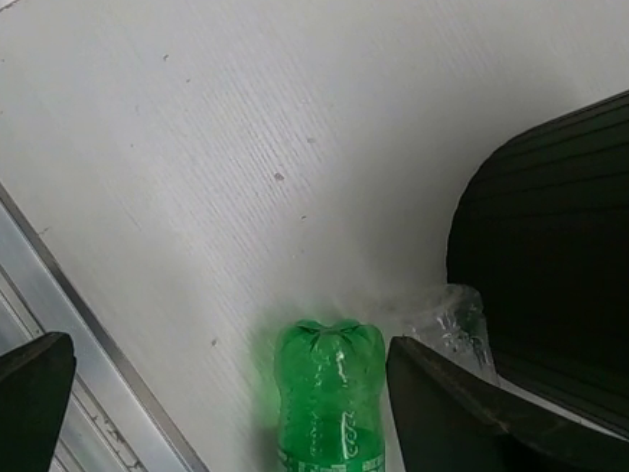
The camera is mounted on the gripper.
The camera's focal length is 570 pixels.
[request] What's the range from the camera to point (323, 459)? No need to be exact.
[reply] 11 inches
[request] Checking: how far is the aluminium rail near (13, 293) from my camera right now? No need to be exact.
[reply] 12 inches
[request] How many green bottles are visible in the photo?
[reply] There is one green bottle visible.
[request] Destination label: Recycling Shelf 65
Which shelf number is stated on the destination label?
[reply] Shelf 65
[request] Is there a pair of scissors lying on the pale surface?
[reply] No, there is no pair of scissors on the pale surface.
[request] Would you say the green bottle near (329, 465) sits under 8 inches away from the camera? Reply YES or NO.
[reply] NO
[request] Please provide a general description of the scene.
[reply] A translucent green bottle and a clear plastic item rest on a pale surface scattered with small specks. A large dark object with a curved, ridged side stands at the right, and a grooved metal strip runs along the lower left. Dark gripper fingers are visible near the bottom of the view.
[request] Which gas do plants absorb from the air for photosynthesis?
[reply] Carbon dioxide
